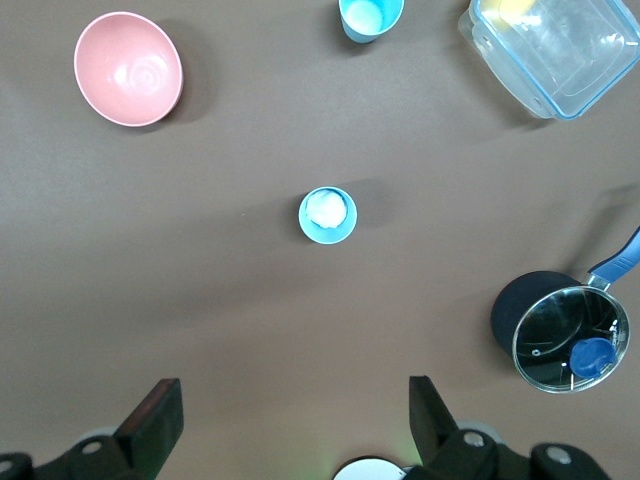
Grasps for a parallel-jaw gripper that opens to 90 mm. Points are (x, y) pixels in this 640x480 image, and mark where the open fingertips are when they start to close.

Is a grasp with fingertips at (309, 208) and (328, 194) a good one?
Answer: No

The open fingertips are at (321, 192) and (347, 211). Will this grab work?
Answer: No

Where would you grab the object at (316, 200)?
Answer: [[297, 201], [357, 202]]

